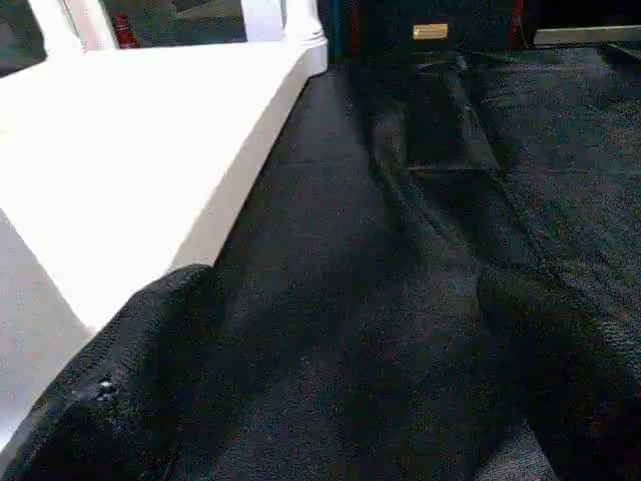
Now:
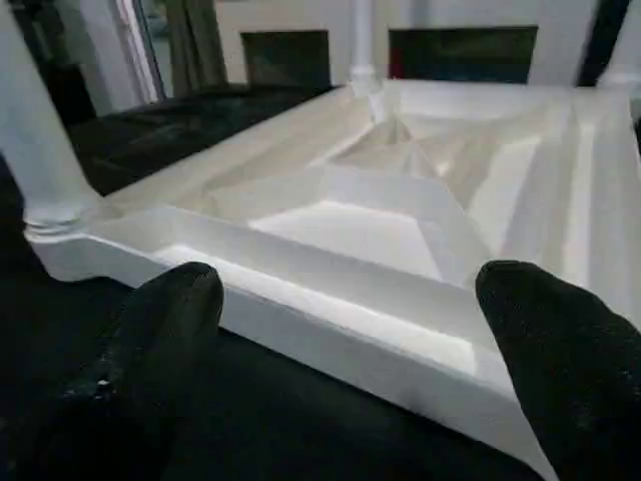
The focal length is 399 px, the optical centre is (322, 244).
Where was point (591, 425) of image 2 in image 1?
on the gripper
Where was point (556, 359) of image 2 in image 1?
on the gripper
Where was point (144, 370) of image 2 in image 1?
on the gripper
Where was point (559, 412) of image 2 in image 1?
on the gripper
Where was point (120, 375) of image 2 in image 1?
on the gripper
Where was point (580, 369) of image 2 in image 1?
on the gripper
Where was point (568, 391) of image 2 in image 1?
on the gripper
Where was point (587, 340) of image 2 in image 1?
on the gripper
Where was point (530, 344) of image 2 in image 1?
on the gripper
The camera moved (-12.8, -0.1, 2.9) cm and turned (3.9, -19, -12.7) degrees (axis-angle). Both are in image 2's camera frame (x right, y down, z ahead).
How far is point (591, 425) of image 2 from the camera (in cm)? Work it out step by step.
Match in image 1: it moves with the camera, so can't triangulate
Depth ≈ 6.4 cm
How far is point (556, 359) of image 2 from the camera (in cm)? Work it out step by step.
Match in image 1: it moves with the camera, so can't triangulate
Depth ≈ 7.3 cm
